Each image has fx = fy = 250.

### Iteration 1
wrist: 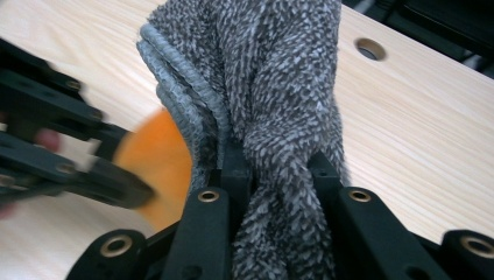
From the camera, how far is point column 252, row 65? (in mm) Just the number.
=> 88

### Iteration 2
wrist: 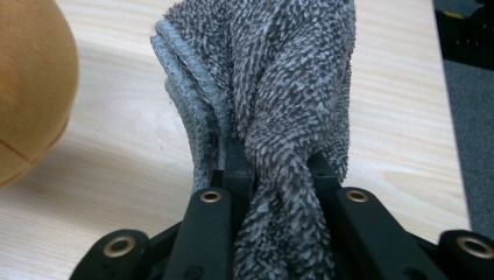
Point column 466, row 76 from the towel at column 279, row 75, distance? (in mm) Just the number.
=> 1405
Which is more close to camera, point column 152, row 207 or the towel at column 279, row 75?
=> towel at column 279, row 75
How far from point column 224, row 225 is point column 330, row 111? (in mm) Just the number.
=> 49
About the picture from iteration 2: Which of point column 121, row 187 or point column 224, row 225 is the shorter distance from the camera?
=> point column 224, row 225
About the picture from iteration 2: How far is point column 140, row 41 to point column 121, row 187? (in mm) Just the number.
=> 129
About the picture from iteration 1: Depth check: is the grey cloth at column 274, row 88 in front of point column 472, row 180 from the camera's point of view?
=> Yep
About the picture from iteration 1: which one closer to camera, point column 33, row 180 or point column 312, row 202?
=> point column 312, row 202
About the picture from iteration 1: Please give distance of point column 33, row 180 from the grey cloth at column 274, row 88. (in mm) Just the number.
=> 113
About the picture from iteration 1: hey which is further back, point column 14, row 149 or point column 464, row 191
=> point column 464, row 191
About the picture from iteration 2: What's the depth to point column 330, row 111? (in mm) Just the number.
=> 82
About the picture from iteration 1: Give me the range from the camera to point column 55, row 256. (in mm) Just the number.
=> 166
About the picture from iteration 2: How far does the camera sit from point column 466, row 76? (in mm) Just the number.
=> 1093
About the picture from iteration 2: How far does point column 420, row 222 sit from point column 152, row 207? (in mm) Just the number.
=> 174
